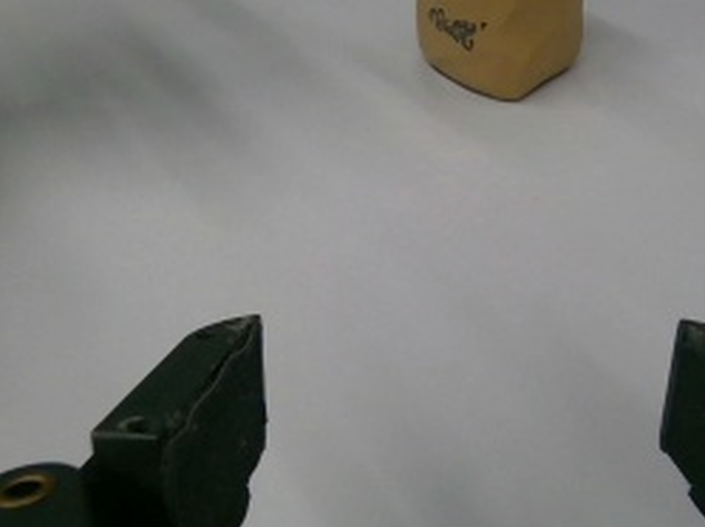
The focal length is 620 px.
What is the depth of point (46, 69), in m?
0.372
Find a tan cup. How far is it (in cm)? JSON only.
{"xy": [499, 15], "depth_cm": 27.3}
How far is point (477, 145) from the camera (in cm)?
28.8
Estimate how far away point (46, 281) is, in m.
0.261
